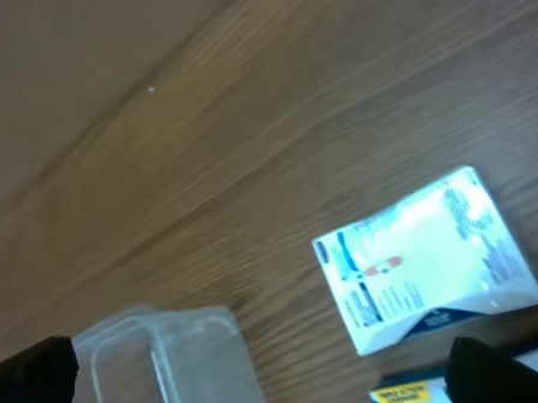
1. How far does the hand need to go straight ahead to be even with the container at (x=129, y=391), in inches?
8.7 inches.
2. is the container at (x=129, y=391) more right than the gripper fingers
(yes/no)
No.
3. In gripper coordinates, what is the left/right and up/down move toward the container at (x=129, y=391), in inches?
5.3 inches to the left; 10.5 inches down.
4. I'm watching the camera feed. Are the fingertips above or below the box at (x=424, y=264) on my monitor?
Below.
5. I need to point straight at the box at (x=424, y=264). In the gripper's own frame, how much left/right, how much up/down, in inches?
3.8 inches to the right; 1.9 inches down.
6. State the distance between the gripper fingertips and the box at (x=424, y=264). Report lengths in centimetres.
16.3 centimetres.
